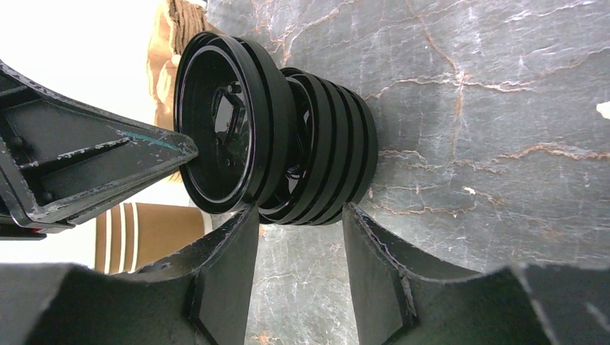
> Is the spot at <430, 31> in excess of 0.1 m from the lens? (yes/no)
Yes.
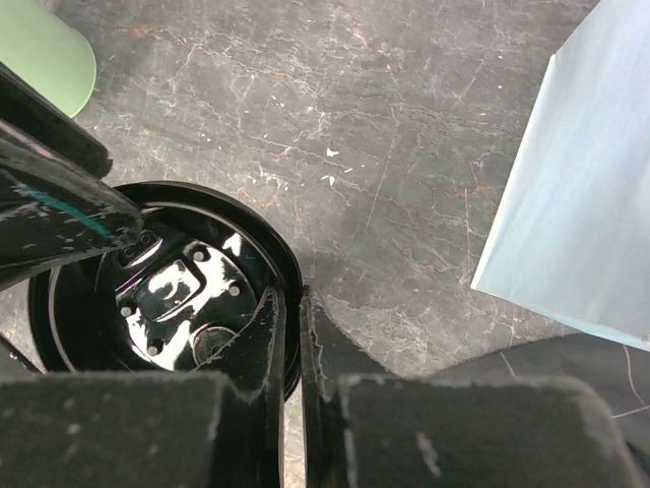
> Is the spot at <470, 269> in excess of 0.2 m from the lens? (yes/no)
Yes.
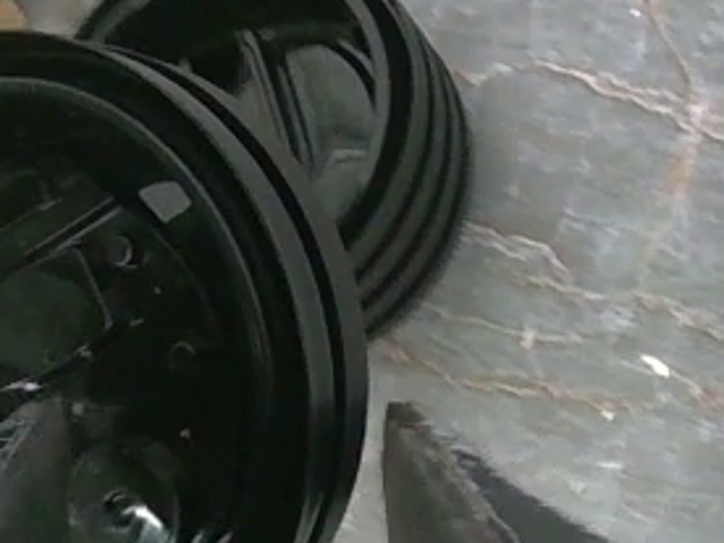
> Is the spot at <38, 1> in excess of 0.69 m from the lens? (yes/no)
No.
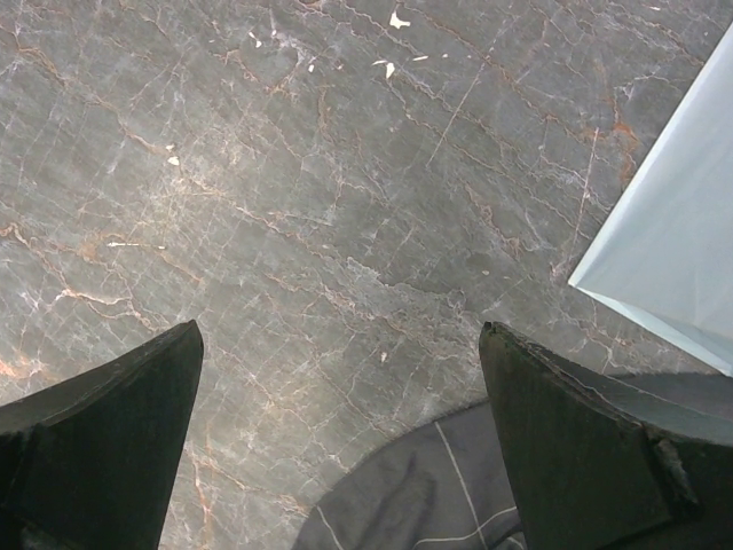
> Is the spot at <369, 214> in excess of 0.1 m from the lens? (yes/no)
Yes.
